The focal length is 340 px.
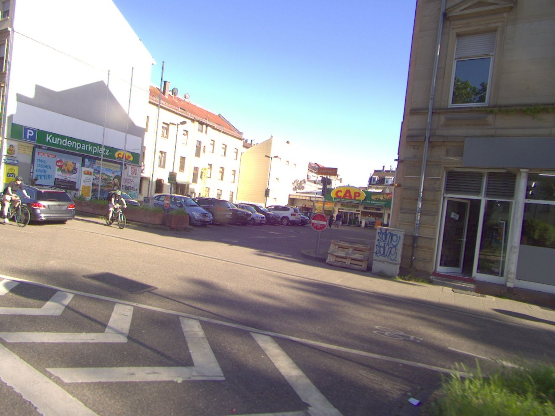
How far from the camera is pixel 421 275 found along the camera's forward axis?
404 inches

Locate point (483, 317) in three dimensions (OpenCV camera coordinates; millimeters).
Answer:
(4312, 2209, 7332)

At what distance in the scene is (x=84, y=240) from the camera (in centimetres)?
1116

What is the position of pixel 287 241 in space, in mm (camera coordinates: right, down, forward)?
(490, 1716, 18083)

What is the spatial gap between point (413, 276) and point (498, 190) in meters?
3.24

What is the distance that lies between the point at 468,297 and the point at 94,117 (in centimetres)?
2985

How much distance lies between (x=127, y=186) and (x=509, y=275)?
3069 centimetres

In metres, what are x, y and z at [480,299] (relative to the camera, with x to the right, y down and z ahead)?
(5.20, 2.26, 8.97)

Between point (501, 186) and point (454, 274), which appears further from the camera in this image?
point (454, 274)

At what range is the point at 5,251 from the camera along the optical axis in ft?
24.7

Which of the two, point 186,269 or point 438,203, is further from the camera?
point 438,203

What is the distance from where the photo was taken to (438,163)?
1026 cm

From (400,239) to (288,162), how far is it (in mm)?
49803

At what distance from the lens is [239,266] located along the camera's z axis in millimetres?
10179

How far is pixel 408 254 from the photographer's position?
10542 millimetres

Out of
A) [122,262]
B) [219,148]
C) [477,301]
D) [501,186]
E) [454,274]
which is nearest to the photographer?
[122,262]

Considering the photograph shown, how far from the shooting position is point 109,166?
3008 cm

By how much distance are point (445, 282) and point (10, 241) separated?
1209 centimetres

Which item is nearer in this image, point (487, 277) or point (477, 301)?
point (477, 301)

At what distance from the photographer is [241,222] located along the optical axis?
2332cm

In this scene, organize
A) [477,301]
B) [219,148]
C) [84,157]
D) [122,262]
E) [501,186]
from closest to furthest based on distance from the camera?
[122,262] < [477,301] < [501,186] < [84,157] < [219,148]

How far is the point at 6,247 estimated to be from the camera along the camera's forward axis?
26.6 ft

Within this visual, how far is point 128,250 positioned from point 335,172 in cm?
768
